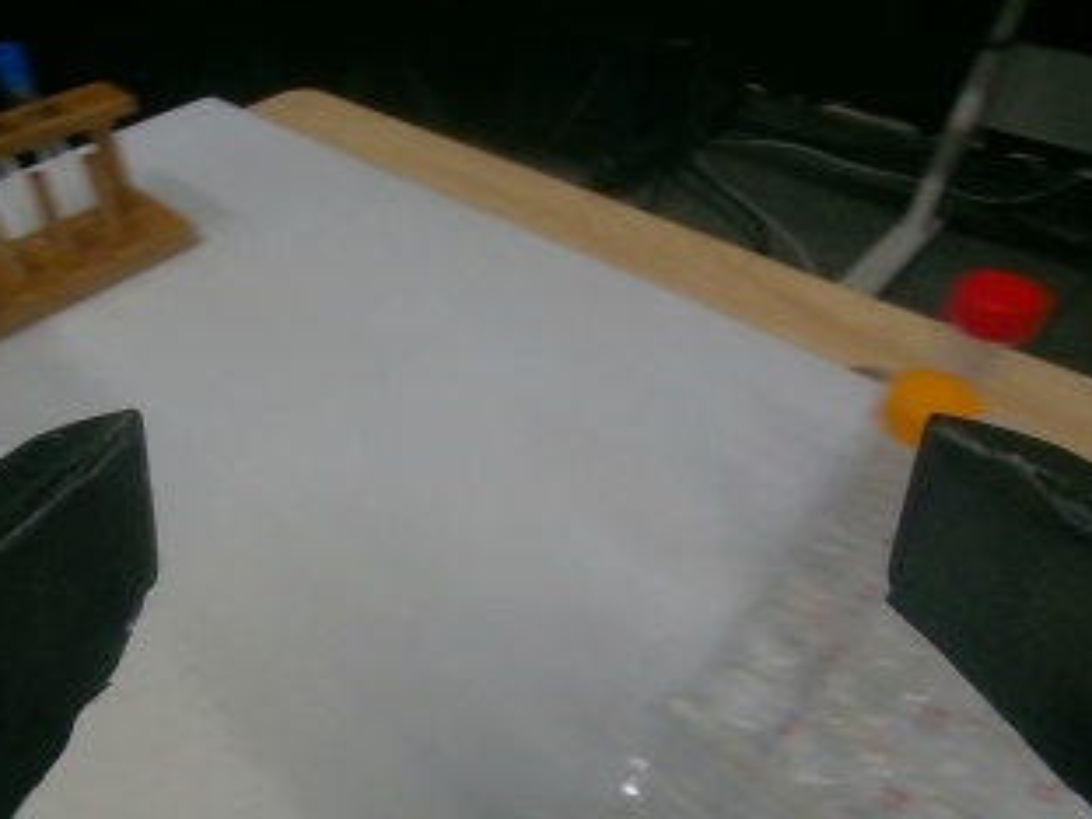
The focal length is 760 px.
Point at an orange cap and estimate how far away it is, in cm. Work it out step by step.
Location: (925, 390)
Opposite edges: (882, 423), (960, 382)
Size in pixels = √((960 − 882)² + (423 − 382)²) = 88 px
Actual size ≈ 2.1 cm
Distance from the camera = focal length × actual size / size in pixels = 760 × 2.1 / 88 = 18.1 cm
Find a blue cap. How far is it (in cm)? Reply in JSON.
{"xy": [5, 57], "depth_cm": 38.6}
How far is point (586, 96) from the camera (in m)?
1.551
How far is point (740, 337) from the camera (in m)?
0.392
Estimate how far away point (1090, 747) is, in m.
0.066
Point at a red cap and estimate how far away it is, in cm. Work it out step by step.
Location: (999, 302)
Opposite edges: (987, 337), (1008, 273)
Size in pixels = √((1008 − 987)² + (337 − 273)²) = 67 px
Actual size ≈ 1.9 cm
Distance from the camera = focal length × actual size / size in pixels = 760 × 1.9 / 67 = 21.6 cm
